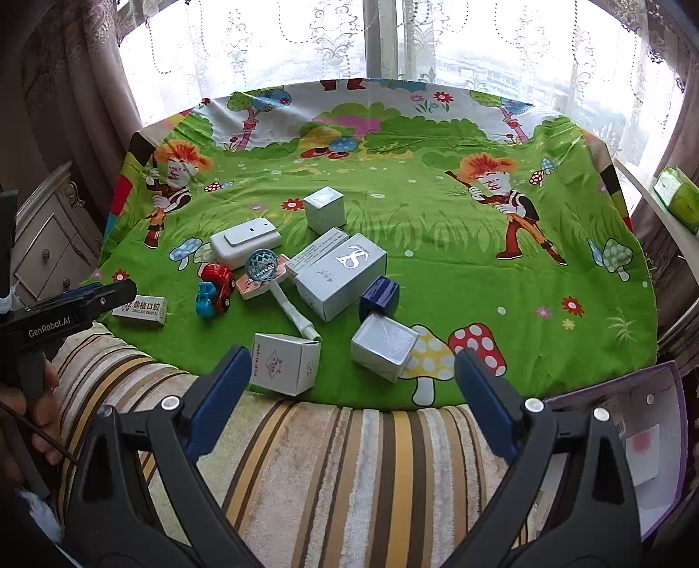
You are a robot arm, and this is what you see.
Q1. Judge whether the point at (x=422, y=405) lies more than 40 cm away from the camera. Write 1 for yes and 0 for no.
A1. 0

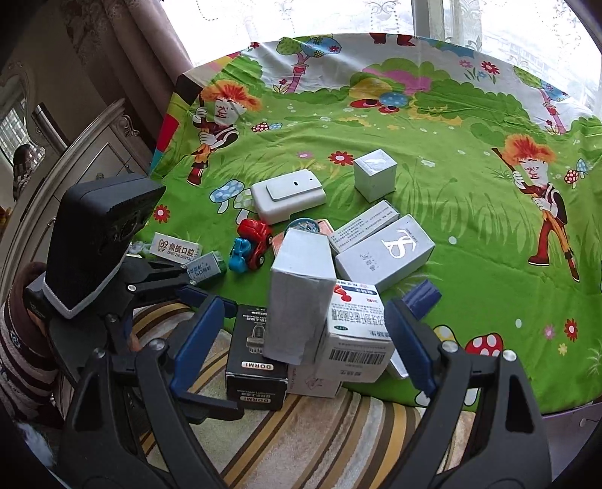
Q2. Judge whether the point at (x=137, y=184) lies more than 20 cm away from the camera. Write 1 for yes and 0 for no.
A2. 0

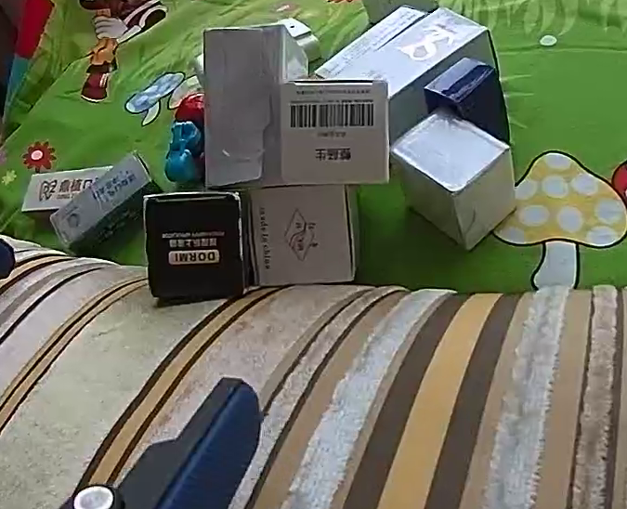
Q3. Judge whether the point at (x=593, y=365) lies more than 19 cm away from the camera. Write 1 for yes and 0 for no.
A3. 0

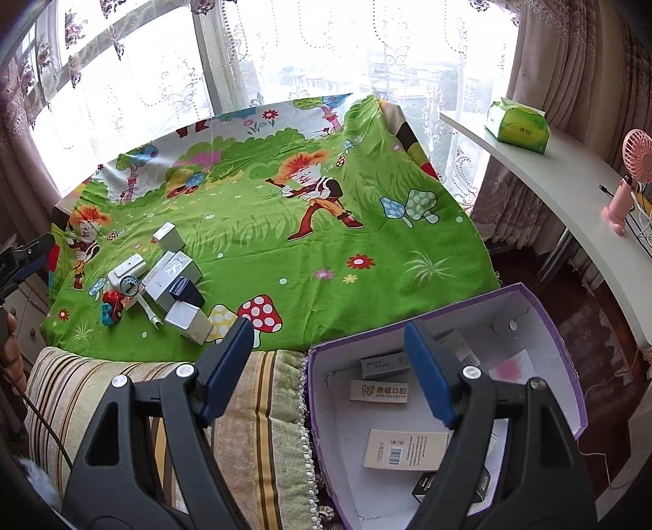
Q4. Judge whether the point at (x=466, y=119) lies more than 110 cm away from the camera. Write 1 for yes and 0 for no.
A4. 0

